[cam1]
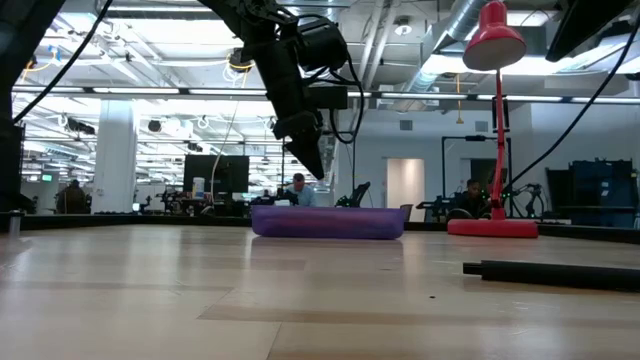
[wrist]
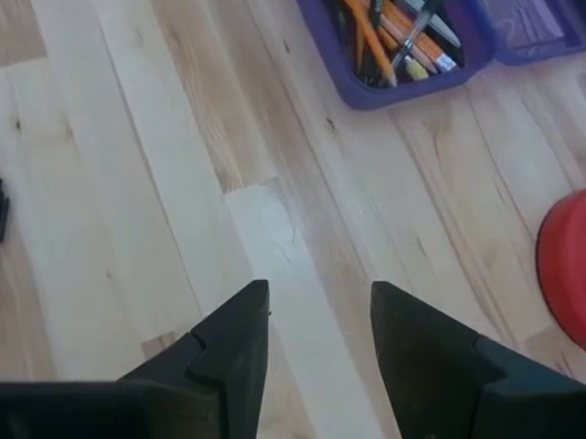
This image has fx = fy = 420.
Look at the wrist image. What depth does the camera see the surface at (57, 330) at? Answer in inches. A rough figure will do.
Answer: 10 inches
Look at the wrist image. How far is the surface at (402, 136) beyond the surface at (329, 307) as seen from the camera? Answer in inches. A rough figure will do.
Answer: 2 inches
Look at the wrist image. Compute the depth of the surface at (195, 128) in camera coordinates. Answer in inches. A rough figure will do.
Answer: 13 inches
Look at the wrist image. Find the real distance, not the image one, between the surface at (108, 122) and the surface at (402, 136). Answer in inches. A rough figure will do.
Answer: 9 inches
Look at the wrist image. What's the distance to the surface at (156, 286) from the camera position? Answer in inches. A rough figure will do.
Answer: 11 inches
